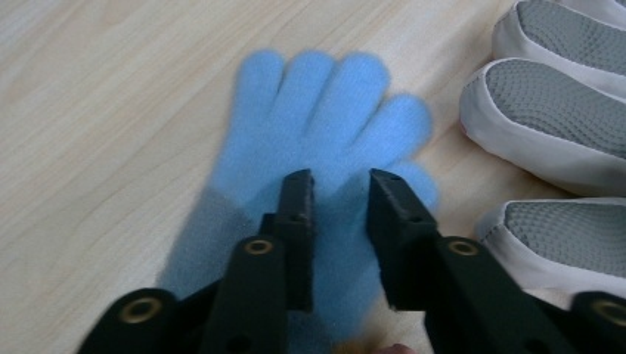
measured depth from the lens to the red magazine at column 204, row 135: not visible
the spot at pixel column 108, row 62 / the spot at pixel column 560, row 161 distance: 6.7 inches
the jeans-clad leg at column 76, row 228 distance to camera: not in the image
